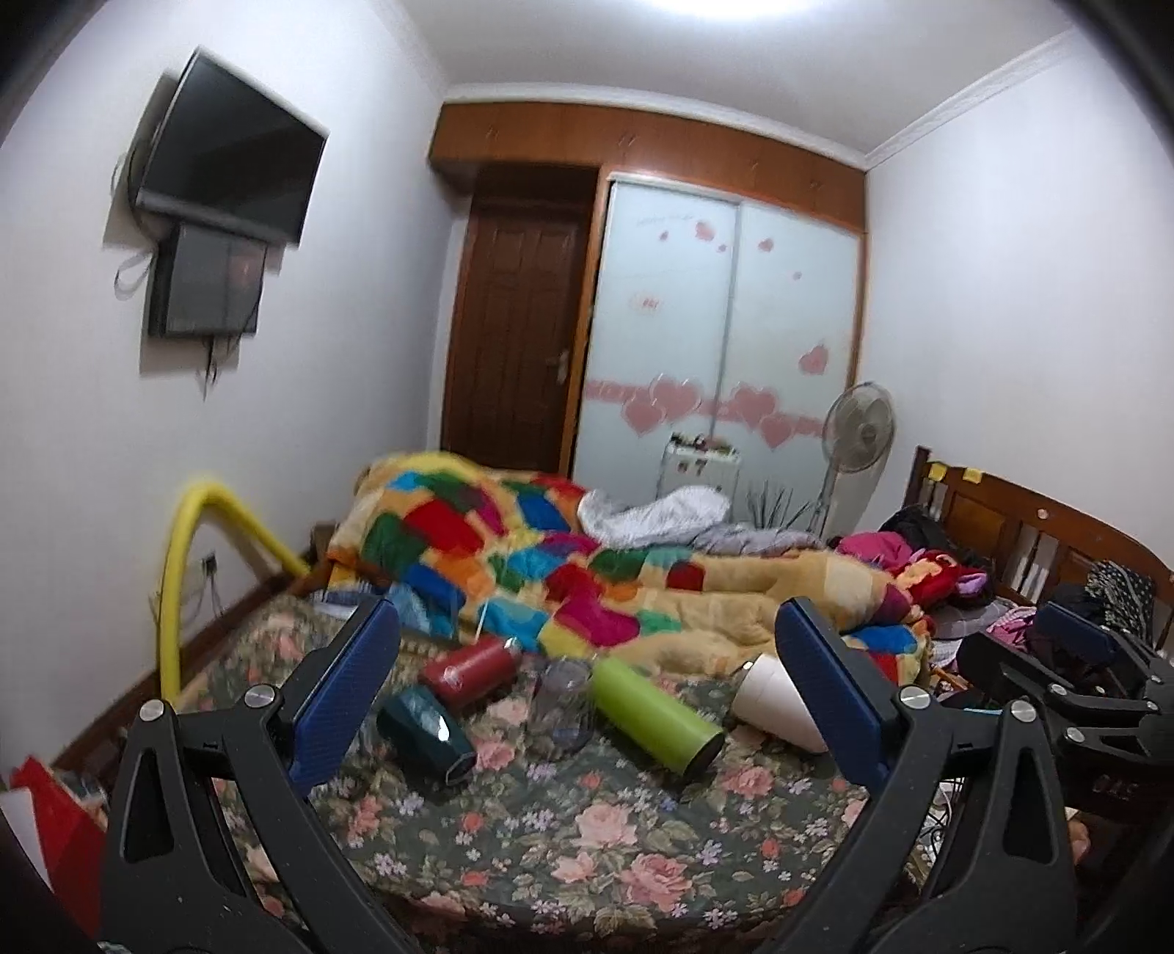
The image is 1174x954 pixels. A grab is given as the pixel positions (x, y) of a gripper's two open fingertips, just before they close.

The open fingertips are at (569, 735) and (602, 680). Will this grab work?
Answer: No

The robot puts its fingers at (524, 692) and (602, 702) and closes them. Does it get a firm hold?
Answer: Yes

